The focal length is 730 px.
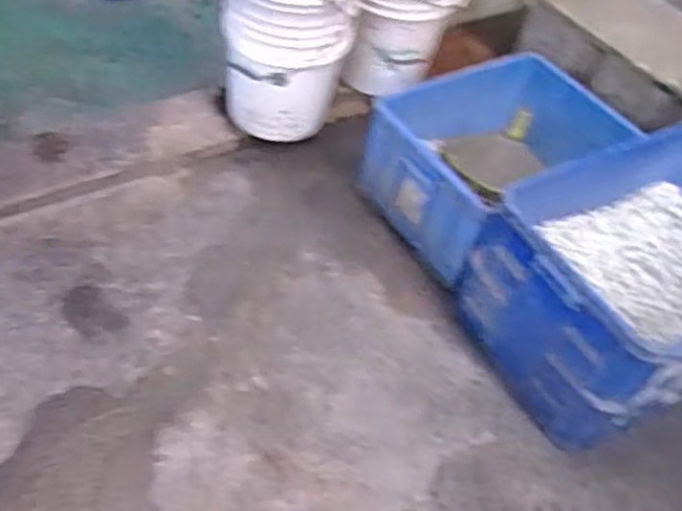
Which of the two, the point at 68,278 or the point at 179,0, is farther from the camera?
the point at 179,0

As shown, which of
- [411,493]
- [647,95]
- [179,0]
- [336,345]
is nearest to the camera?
[411,493]

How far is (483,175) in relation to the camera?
2.023 metres

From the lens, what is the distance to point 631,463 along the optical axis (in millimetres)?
1604

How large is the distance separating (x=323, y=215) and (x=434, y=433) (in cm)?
62.4

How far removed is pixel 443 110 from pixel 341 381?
82.1cm

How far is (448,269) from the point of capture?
1.753 meters

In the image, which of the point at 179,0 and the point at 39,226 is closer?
the point at 39,226

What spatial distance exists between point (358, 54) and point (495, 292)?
0.778 metres

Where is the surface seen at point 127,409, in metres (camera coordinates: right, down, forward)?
(-0.433, 0.309, 1.454)

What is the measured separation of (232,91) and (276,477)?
3.079ft

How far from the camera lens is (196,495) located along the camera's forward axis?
4.496ft

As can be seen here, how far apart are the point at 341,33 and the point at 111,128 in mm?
693

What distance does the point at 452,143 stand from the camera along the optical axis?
2002 millimetres

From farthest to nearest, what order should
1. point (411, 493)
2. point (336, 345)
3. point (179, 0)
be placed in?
point (179, 0)
point (336, 345)
point (411, 493)

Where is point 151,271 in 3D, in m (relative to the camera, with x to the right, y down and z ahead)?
(-0.441, 0.036, 1.651)

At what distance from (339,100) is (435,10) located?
1.224 ft

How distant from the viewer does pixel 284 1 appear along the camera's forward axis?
164.4cm

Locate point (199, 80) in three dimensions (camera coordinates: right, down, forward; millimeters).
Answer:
(-509, -628, 2527)

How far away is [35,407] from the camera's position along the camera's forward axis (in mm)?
1405

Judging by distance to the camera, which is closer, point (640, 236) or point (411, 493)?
point (411, 493)

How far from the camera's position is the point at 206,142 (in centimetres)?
197.4

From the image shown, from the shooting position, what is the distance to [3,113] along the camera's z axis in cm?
207.3
